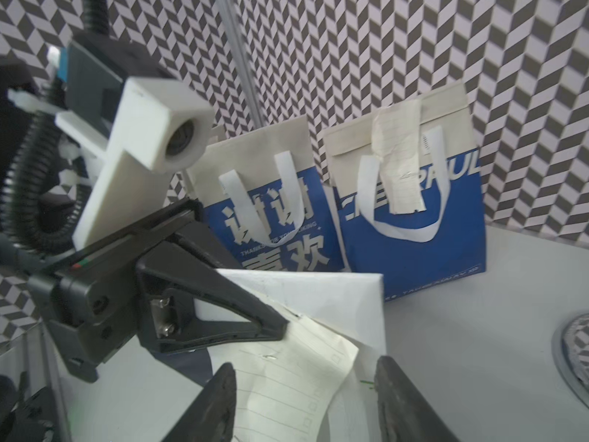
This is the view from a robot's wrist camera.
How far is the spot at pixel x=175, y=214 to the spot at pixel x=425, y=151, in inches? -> 12.3 in
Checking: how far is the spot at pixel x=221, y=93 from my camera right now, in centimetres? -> 71.1 cm
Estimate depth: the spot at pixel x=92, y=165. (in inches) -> 4.4 in
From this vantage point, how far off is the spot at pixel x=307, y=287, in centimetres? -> 11.9 cm
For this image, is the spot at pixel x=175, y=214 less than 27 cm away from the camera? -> yes
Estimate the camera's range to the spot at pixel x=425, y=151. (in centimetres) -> 33.2 cm
